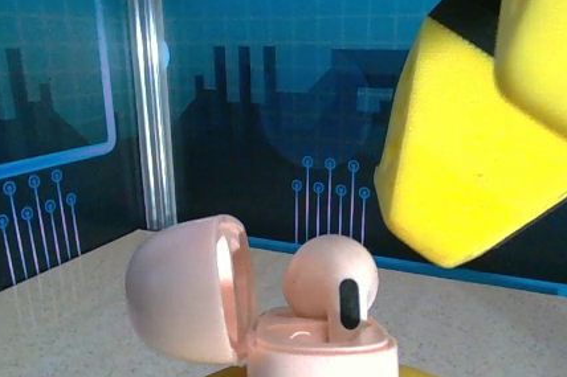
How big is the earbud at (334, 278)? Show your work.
Actual span ≈ 1.4 cm
Endpoints: (312, 318), (355, 242)
Span in the image = sqrt((355 - 312)^2 + (318 - 242)^2) = 87 px
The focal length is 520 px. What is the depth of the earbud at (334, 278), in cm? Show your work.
Distance from the camera = focal length * actual span / span in the image = 520 * 1.4 / 87 = 8.4 cm
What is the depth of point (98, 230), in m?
0.79
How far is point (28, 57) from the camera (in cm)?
65.4
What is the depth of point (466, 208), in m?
0.10
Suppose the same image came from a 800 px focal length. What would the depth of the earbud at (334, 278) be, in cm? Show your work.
Distance from the camera = focal length * actual span / span in the image = 800 * 1.4 / 87 = 12.9 cm
